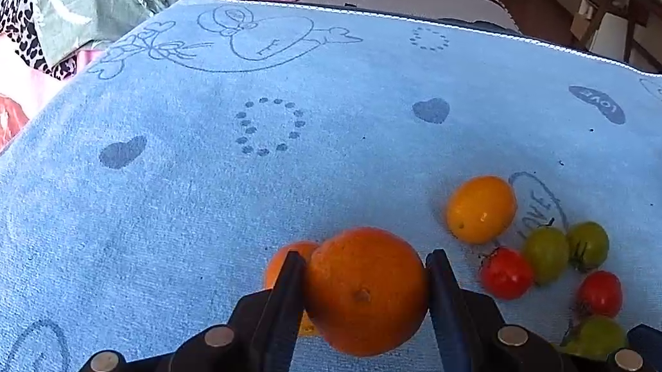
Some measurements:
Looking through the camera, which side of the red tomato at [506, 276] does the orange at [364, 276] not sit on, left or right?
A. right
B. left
A
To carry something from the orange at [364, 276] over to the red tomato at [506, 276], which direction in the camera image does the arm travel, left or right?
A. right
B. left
A
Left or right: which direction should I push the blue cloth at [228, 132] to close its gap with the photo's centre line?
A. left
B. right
B
